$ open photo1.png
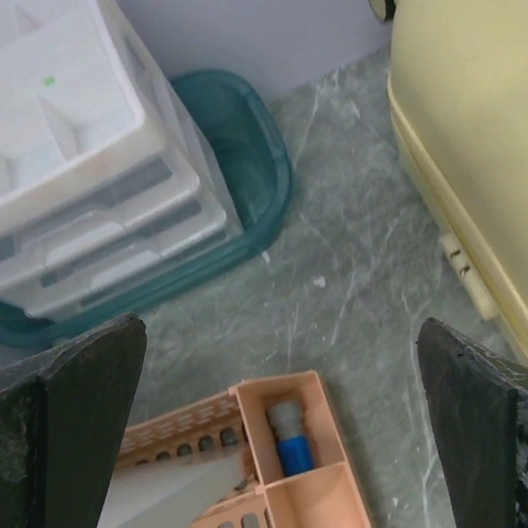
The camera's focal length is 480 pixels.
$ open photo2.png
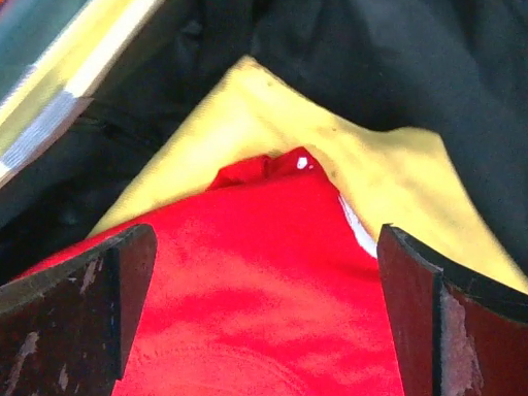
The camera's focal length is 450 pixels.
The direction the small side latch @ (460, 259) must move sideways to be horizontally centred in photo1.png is left.
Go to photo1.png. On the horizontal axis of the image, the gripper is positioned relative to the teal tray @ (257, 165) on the right.
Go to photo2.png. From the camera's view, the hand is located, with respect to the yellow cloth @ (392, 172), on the left.
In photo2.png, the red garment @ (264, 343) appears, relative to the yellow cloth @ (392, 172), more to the left.
